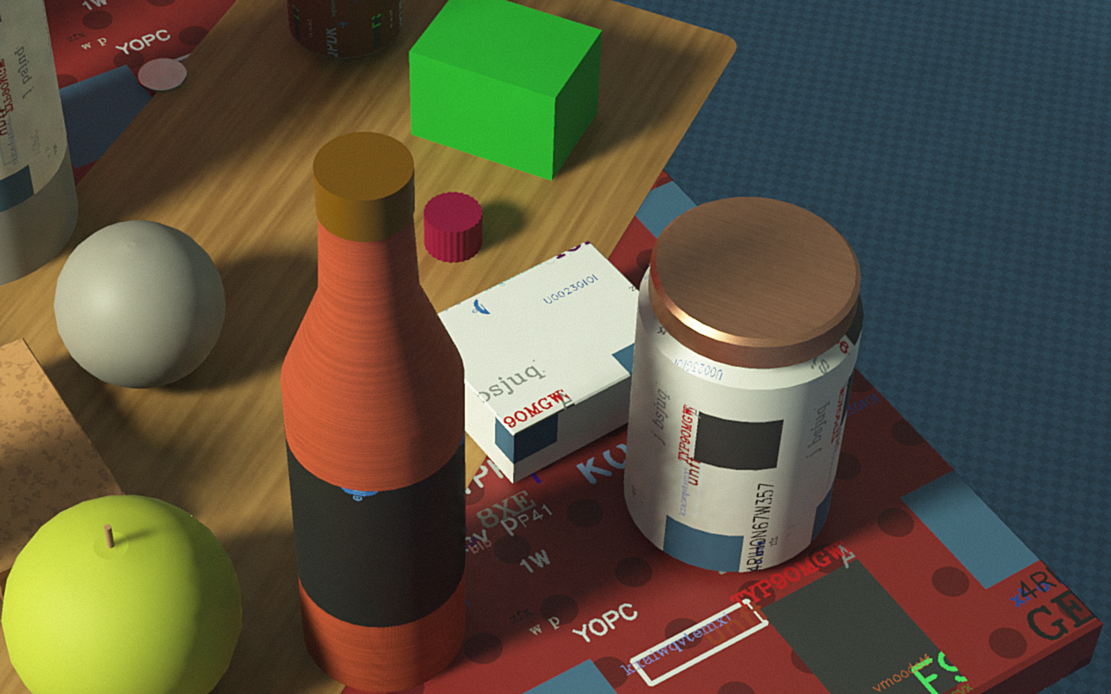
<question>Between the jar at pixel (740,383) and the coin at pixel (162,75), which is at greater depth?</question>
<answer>the coin</answer>
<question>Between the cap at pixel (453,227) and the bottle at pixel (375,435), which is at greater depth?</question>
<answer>the cap</answer>
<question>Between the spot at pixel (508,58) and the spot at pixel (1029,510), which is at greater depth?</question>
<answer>the spot at pixel (1029,510)</answer>
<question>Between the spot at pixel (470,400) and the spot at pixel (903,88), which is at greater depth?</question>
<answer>the spot at pixel (903,88)</answer>
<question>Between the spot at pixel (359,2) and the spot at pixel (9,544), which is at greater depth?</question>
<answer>the spot at pixel (359,2)</answer>
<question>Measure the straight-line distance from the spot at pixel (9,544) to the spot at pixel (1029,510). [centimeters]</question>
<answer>around 116.5 cm</answer>
